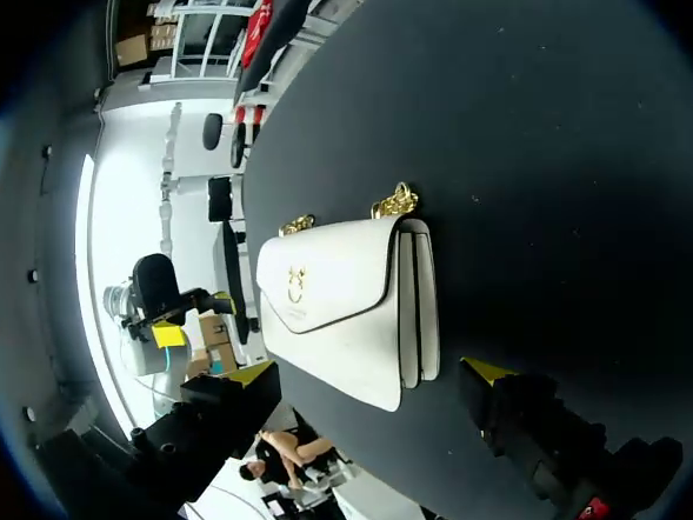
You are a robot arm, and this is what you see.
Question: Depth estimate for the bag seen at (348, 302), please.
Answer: Approximately 16.4 centimetres.

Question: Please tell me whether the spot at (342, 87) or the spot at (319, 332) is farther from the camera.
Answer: Looks like the spot at (342, 87).

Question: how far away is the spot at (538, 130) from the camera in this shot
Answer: About 9.8 centimetres.

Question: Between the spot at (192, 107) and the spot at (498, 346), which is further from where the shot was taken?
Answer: It's the spot at (192, 107).

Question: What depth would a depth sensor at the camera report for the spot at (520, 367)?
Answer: 12.0 centimetres from the camera.

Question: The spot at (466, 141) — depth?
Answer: The camera is 14.1 centimetres from the spot at (466, 141).

